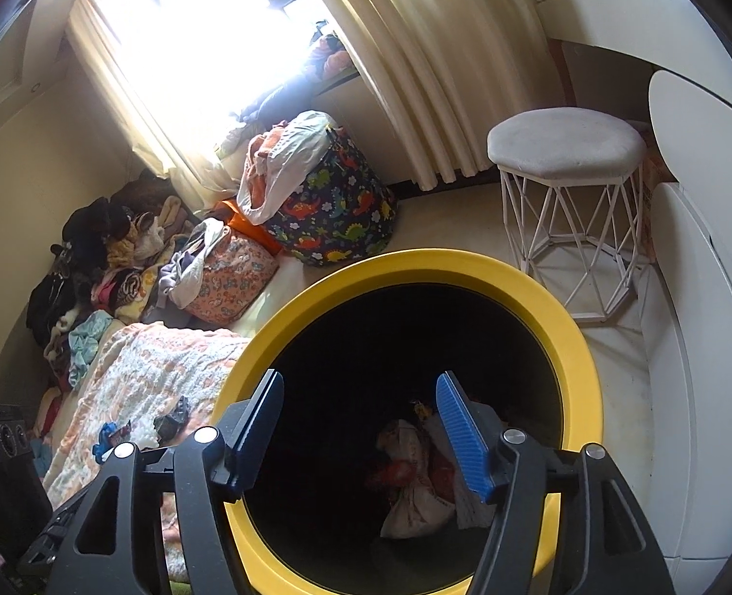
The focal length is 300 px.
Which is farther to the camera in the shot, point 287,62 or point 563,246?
point 287,62

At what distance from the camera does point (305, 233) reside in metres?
1.130

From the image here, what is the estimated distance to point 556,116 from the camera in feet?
1.531

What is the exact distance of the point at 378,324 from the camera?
0.268 meters

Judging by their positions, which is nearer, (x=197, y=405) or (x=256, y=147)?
(x=197, y=405)

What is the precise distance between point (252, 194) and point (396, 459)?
3.498 ft

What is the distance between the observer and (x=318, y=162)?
0.943m

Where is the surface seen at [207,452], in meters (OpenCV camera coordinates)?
(-0.043, 0.042, 0.065)

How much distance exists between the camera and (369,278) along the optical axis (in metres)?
0.252

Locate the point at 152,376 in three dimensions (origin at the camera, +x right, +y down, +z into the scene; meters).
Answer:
(-0.334, 0.124, 0.368)

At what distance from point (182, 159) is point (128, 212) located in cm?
46.9

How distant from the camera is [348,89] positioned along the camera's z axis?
1008 millimetres

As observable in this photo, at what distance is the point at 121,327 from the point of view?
43.22 inches

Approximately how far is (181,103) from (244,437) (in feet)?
6.427

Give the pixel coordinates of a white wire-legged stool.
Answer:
(566,148)

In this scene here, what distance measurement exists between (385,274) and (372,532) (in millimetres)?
269

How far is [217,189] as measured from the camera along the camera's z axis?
59.63 inches

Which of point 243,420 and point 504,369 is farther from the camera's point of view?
point 504,369
